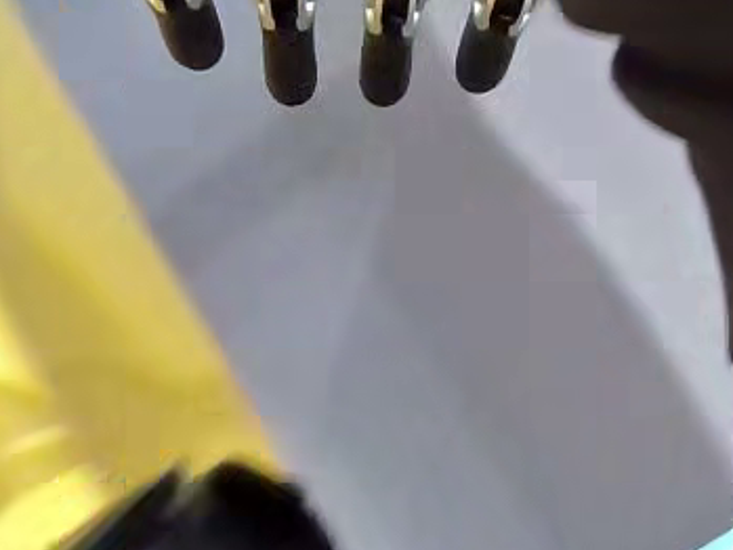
- closer to camera: the spot at column 5, row 452 or the spot at column 358, row 240?
- the spot at column 5, row 452
- Q: distance between the spot at column 5, row 452 and the spot at column 433, row 229 (metres)?
- 0.498 m
- what's the real distance the spot at column 232, row 215 to the spot at column 553, row 485
Answer in metres.
- 0.415 m
- Can you tell if the spot at column 498, row 326 is more than 0.3 m away from the camera?
- yes
